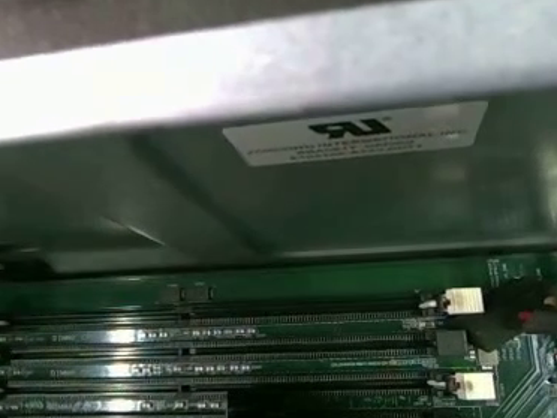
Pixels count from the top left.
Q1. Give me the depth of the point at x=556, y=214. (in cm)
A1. Looks like 13.0 cm.

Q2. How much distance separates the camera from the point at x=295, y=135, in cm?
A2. Somewhere near 7.4 cm.

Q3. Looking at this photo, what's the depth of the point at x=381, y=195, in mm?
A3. The depth is 107 mm.

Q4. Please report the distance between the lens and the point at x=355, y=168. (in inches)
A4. Around 3.6 in.

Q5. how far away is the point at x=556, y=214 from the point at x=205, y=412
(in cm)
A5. Looks like 10.7 cm.

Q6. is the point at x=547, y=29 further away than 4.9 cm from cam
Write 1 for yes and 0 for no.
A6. 0

